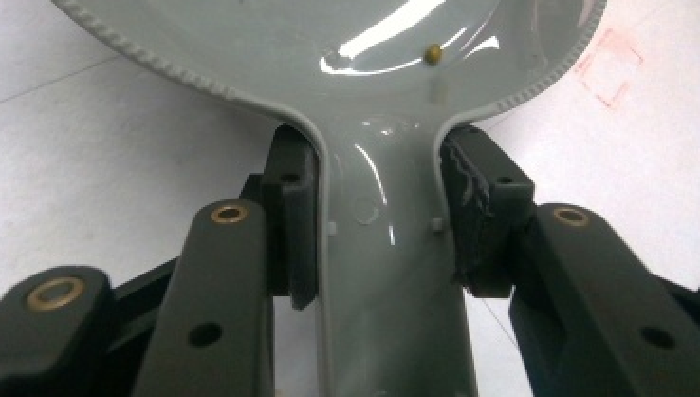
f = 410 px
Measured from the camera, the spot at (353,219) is 8.7 centimetres away.
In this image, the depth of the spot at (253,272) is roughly 6.0 centimetres.
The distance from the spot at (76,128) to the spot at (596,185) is 19.9 centimetres.
